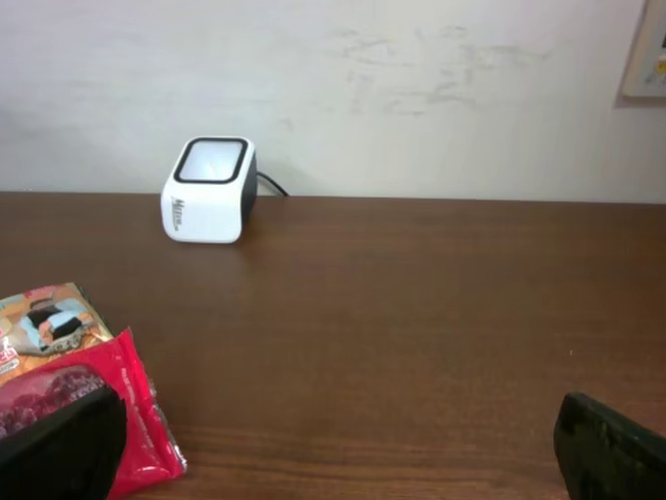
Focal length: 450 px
(1) Guess how far the spot at pixel (590,82) is from the lens.
Solution: About 0.555 meters
(2) Is the spot at pixel (142,388) set back farther from the camera than the spot at pixel (56,171)? Write 1 for yes and 0 for no.
Solution: 0
(3) How far from the spot at pixel (366,36) is the spot at pixel (56,171)?
Solution: About 0.467 meters
(4) farther from camera: the spot at pixel (47,410) than the spot at pixel (142,56)? Write 1 for yes and 0 for no.
Solution: 0
(5) Guess how far the spot at pixel (188,152) is from the lens.
Solution: About 0.538 meters
(6) What's the distance between the spot at pixel (47,410) and the spot at pixel (590,82)?
Solution: About 0.646 meters
(7) How far is the spot at pixel (188,152) located from the spot at pixel (142,56)?
Solution: About 0.141 meters
